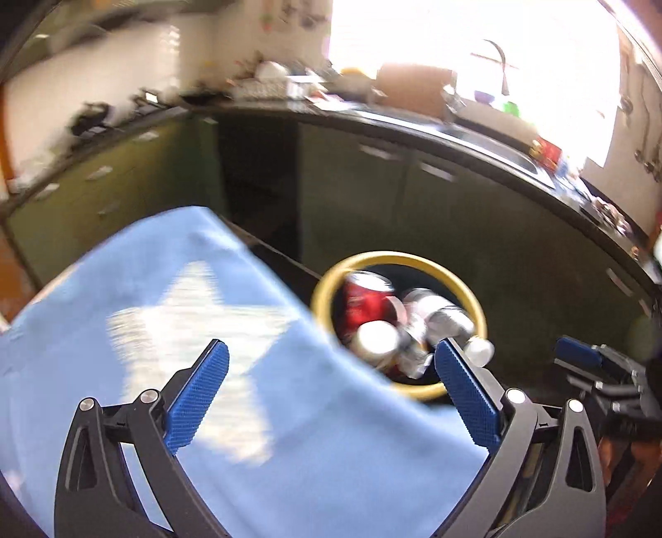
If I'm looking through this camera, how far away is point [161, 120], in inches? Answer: approximately 38.6 inches
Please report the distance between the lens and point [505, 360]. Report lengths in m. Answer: approximately 0.720 metres
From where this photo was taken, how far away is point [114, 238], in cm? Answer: approximately 29.2 centimetres
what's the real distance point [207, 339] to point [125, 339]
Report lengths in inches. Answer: approximately 4.0 inches
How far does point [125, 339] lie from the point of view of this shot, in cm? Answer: approximately 19.7 centimetres
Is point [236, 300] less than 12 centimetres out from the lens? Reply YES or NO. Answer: NO
